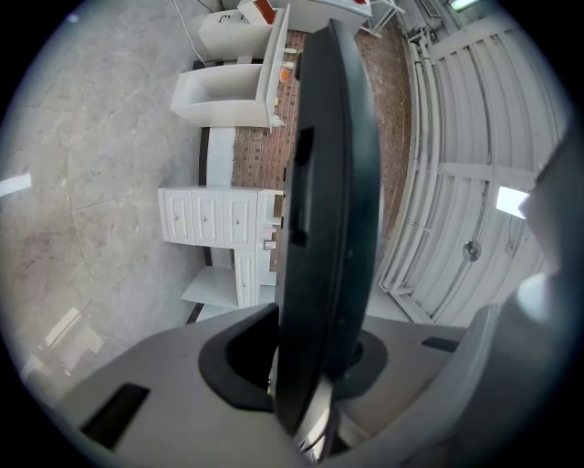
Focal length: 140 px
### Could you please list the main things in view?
There are white cabinets, a brick wall, a grey floor, a white ceiling with lights and pipes, and a large black and grey gripper.

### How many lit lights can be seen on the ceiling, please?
Two lights

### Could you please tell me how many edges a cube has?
Twelve edges

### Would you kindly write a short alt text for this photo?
A sideways fisheye view of a room with white cabinetry against a brick wall, partly blocked by a dark gripper part.

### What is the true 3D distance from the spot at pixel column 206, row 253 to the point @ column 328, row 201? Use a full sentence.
From the spot at pixel column 206, row 253 to the point @ column 328, row 201 it is 177.3 cm.

